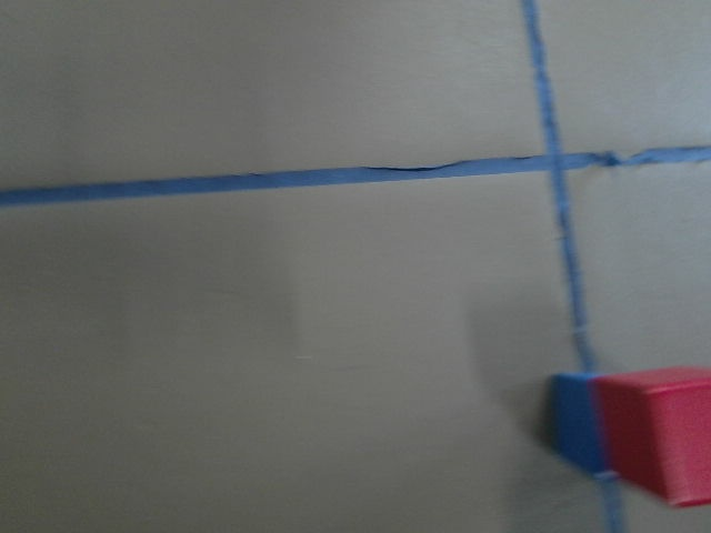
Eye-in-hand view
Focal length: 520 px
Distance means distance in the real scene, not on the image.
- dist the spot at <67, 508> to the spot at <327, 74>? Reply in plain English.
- The real-world distance between the spot at <67, 508> and the spot at <327, 74> is approximately 29.1 cm.
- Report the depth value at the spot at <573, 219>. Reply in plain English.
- Along the camera's viewing axis, the spot at <573, 219> is 31.7 cm out.
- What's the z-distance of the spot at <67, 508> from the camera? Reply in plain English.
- From where the picture was taken, the spot at <67, 508> is about 28.4 cm away.
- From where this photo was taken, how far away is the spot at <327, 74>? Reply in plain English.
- The z-distance from the camera to the spot at <327, 74> is 31.7 cm.
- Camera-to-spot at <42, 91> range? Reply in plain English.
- From the lens, the spot at <42, 91> is about 30.5 cm away.
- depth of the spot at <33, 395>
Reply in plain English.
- From the lens, the spot at <33, 395> is about 28.8 cm away.
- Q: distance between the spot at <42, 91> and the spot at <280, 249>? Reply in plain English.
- Measured in 3D, the distance from the spot at <42, 91> to the spot at <280, 249> is 16.9 cm.
